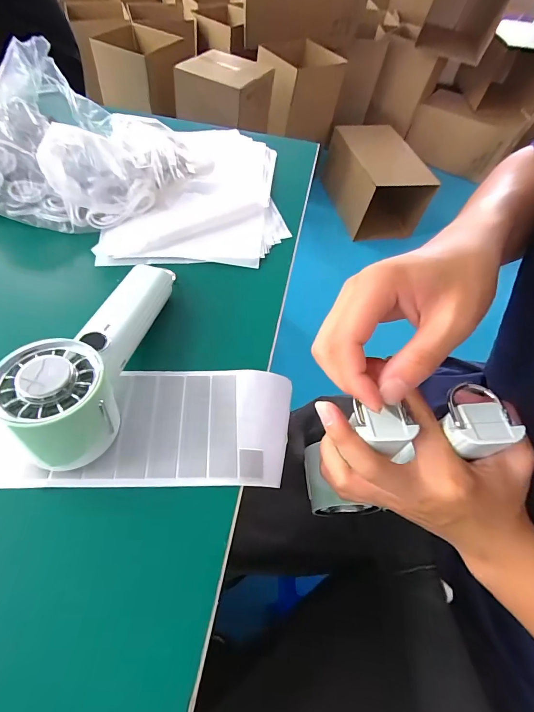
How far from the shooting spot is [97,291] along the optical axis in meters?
0.326

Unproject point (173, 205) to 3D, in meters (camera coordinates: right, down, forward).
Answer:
(-0.111, -0.173, 0.372)

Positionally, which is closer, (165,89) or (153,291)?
(153,291)

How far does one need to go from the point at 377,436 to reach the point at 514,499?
112 millimetres

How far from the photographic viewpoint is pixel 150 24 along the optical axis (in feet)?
4.217

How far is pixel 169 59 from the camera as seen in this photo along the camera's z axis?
3.990ft

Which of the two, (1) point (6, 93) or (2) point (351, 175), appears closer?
(1) point (6, 93)

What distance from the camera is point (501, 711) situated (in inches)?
11.27

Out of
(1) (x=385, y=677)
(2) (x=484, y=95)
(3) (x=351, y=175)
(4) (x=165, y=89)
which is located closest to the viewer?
(1) (x=385, y=677)

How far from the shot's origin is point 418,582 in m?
0.328

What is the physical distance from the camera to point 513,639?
29.9cm

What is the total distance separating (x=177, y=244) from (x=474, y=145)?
2294mm

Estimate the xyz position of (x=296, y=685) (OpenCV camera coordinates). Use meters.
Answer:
(0.024, 0.303, 0.318)

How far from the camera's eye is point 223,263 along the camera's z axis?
1.111ft

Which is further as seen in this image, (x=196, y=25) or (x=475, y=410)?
(x=196, y=25)

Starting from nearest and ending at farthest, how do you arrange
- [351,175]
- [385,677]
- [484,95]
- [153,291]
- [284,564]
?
[153,291] → [385,677] → [284,564] → [351,175] → [484,95]

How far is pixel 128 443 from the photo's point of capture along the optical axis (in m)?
0.233

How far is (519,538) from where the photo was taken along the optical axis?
25.0cm

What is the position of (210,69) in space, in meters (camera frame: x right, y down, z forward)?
(-0.210, -1.019, 1.151)

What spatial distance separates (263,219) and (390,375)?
25.9 cm

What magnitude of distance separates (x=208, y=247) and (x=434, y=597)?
0.393m

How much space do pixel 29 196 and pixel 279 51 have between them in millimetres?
1635

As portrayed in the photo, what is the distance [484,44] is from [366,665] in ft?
7.453
